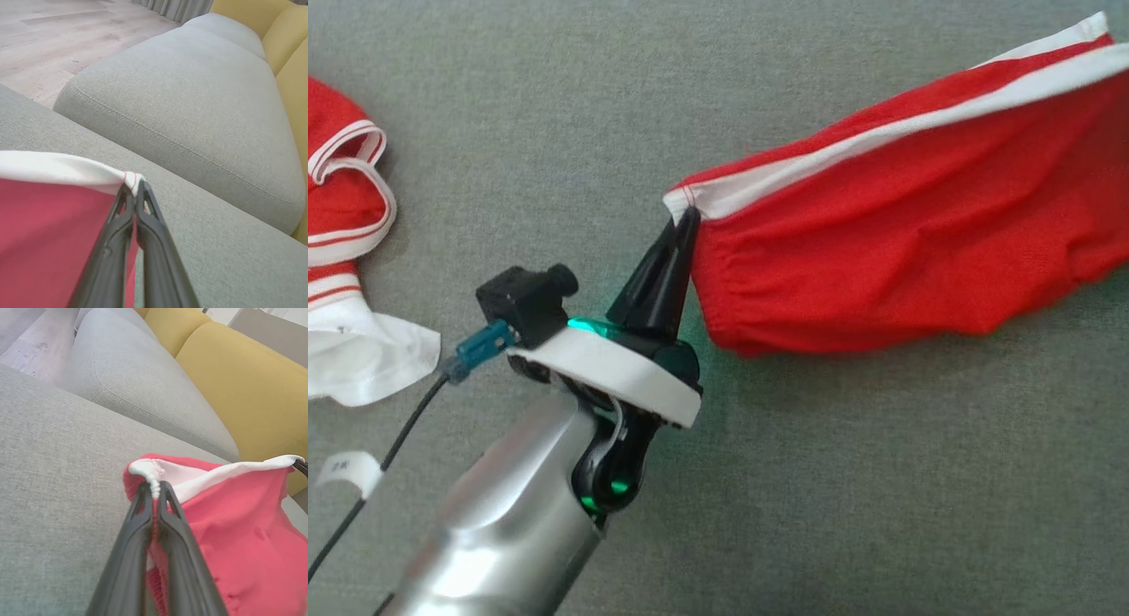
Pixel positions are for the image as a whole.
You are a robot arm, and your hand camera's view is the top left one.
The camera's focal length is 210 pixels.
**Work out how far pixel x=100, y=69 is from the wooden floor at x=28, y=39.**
approximately 112.3 centimetres

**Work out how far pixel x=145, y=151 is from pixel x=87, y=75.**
approximately 20.3 centimetres

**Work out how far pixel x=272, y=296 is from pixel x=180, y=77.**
approximately 46.8 centimetres

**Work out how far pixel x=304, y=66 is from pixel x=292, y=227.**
approximately 78.6 centimetres

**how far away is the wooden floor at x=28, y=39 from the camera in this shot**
approximately 123.7 centimetres

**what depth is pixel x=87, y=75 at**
approximately 44.0 centimetres

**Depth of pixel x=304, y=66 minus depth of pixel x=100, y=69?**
approximately 46.1 centimetres

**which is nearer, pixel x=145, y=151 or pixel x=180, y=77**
pixel x=145, y=151

